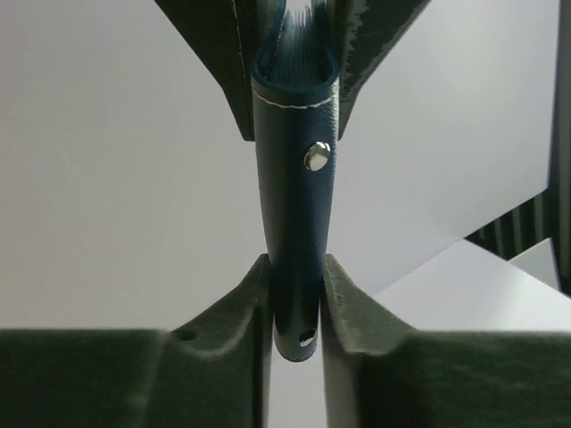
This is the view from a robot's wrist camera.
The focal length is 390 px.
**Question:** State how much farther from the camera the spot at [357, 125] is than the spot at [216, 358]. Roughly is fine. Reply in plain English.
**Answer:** Roughly 66 centimetres farther from the camera.

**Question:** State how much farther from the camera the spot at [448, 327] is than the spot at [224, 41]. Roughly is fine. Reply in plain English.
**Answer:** Roughly 65 centimetres farther from the camera.

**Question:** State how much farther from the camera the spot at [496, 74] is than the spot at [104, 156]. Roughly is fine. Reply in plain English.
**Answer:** Roughly 21 centimetres farther from the camera.

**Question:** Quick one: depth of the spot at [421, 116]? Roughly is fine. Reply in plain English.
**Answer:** Somewhere near 76 centimetres.

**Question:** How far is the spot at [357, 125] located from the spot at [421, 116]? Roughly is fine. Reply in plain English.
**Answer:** Approximately 15 centimetres.

